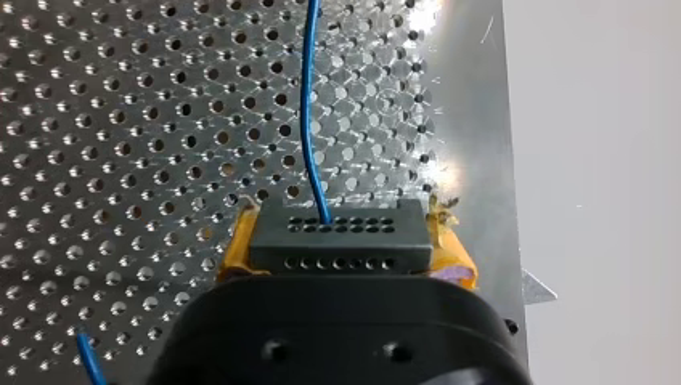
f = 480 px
What's the camera's distance to the perforated counter at pixel (121,121)?
A: 7.8 inches
B: 11.8 inches
Answer: B
Could you estimate how far point (622,108) is from the camera?
A: 13.8 inches
B: 20.5 inches
C: 45.7 inches
D: 30.6 inches
Answer: A
Checking: how far is point (20,276) from my camera right now?
A: 18.8 inches
B: 4.7 inches
C: 11.9 inches
D: 7.5 inches
Answer: C
Give the depth of point (267,122) relative to the camera.
A: 12.1 inches
B: 6.5 inches
Answer: A
Depth of point (646,84) from the viewer?
A: 5.2 inches
B: 13.8 inches
C: 22.4 inches
D: 8.4 inches
Answer: B
